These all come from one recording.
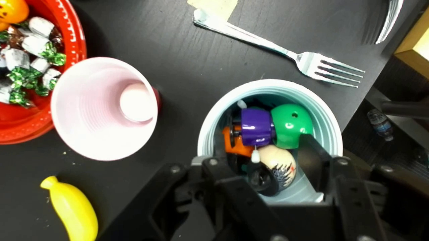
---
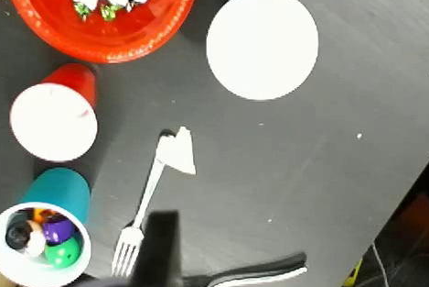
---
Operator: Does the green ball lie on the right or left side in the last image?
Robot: left
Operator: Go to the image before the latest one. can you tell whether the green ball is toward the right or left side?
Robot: right
